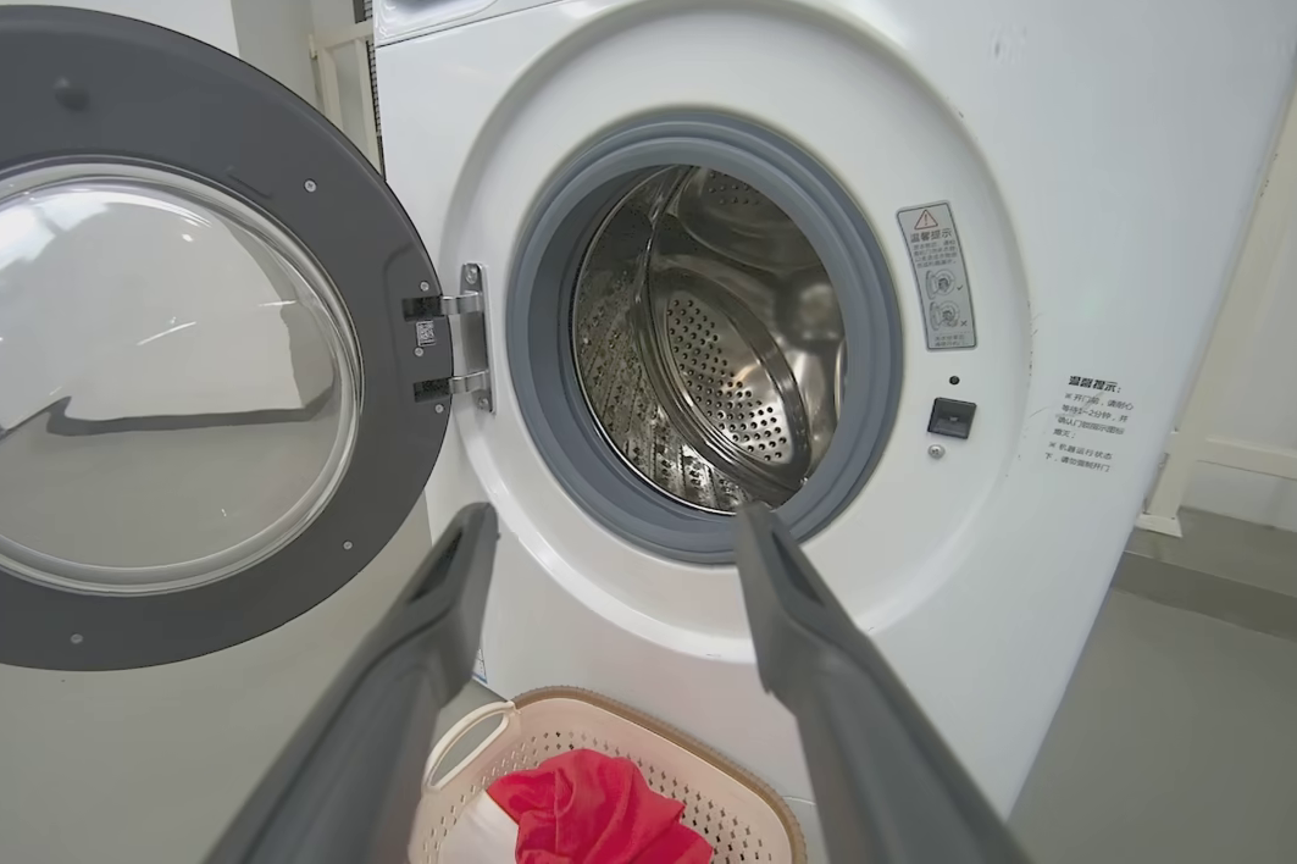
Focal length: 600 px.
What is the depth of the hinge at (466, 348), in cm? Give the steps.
Actual span: about 11.6 cm
Endpoints: (461, 269), (469, 393)
Span in pixels = sqrt((469 - 461)^2 + (393 - 269)^2) = 124 px
Distance from the camera = focal length * actual span / span in pixels = 600 * 11.6 / 124 = 56.1 cm
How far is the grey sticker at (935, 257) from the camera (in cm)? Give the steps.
Actual span: about 8.1 cm
Endpoints: (923, 206), (956, 348)
Span in pixels = sqrt((956 - 923)^2 + (348 - 206)^2) = 146 px
Distance from the camera = focal length * actual span / span in pixels = 600 * 8.1 / 146 = 33.3 cm
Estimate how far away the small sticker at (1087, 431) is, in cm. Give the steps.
Actual span: about 4.8 cm
Endpoints: (1075, 470), (1103, 380)
Span in pixels = sqrt((1103 - 1075)^2 + (470 - 380)^2) = 94 px
Distance from the camera = focal length * actual span / span in pixels = 600 * 4.8 / 94 = 30.6 cm
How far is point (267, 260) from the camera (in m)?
0.43
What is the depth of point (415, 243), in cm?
51.0
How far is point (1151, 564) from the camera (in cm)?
94.4
